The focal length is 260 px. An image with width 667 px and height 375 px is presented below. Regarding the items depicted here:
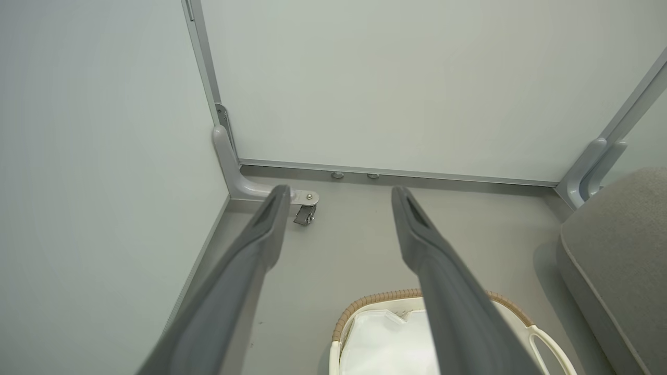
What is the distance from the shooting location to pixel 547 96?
0.56m

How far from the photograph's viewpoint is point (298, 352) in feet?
1.43

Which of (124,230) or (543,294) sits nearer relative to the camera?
(124,230)

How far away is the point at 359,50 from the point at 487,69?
27.1cm

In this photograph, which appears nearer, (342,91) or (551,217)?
(342,91)

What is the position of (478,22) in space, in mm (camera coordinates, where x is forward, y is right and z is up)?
(464, 269, 293)

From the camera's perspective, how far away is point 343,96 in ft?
1.85

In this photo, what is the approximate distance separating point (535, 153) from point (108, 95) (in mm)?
868

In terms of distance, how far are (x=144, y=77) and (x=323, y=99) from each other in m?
0.35

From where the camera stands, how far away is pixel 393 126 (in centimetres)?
61.6

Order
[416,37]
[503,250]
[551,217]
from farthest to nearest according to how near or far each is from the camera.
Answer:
[551,217], [503,250], [416,37]

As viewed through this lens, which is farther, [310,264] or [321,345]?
[310,264]

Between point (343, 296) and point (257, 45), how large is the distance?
53.3 cm

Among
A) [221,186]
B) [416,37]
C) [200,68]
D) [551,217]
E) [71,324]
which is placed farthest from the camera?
[551,217]

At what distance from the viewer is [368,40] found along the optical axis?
19.29 inches

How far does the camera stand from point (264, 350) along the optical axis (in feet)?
1.42

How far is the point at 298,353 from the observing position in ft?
1.43

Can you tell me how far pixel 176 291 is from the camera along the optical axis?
1.306 feet

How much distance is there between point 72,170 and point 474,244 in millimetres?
741

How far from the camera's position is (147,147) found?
0.31 meters

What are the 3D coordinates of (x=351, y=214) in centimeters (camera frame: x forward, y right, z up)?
(67.7, 4.5, -9.6)

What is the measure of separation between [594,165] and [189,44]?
1.00 metres

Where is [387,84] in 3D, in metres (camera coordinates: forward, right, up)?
(0.546, 0.114, 0.202)
